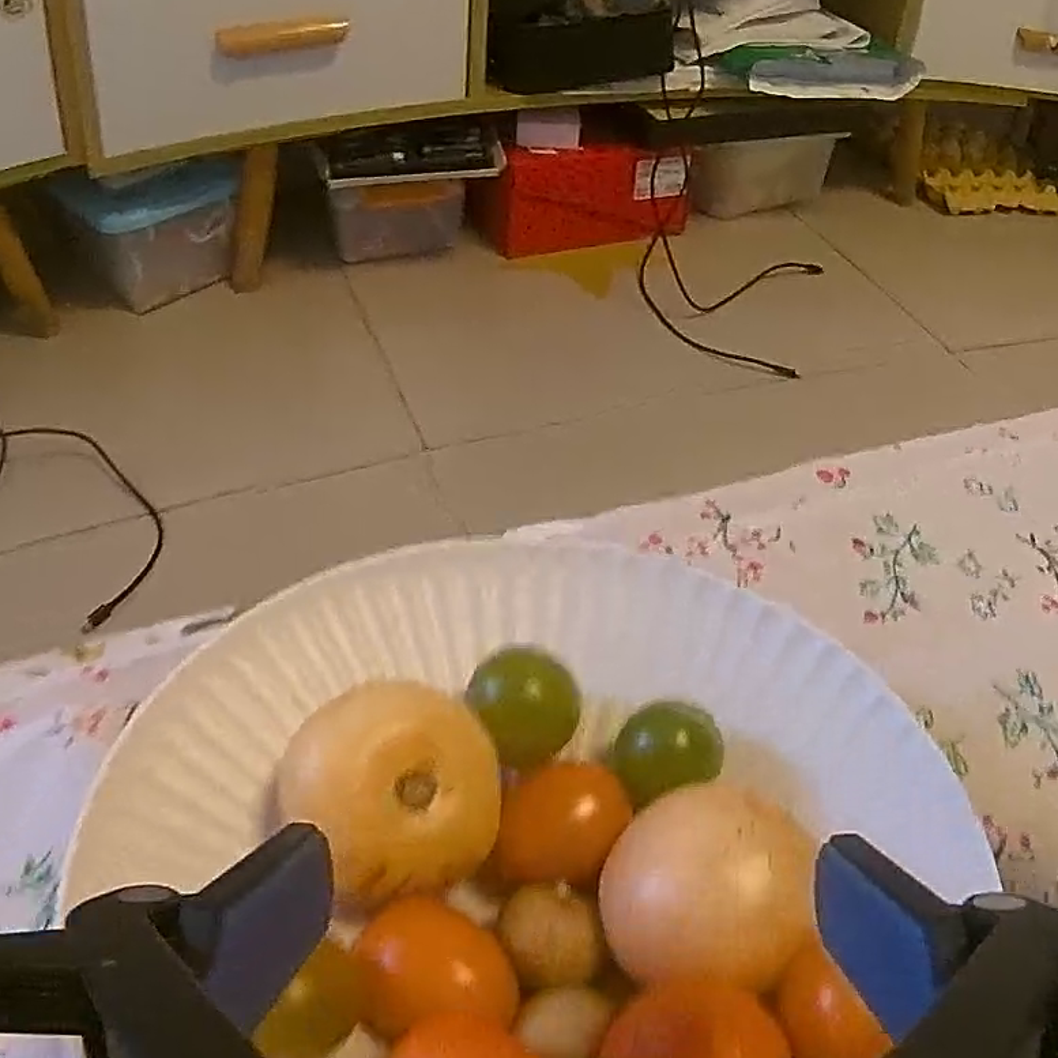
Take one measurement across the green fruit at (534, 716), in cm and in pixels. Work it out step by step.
True size ≈ 2.8 cm
Endpoints: (498, 652), (556, 754)
Size in the image = √((556 − 498)² + (754 − 652)²) = 117 px
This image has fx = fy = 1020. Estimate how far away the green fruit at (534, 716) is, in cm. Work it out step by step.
Distance from the camera = focal length × true size ÷ size in the image = 1020 × 2.8 ÷ 117 = 24.4 cm
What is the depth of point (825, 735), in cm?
25.1
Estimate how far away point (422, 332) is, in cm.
96.6
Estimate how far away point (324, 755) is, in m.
0.211
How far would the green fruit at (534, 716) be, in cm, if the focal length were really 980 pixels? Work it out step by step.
Distance from the camera = focal length × true size ÷ size in the image = 980 × 2.8 ÷ 117 = 23.5 cm
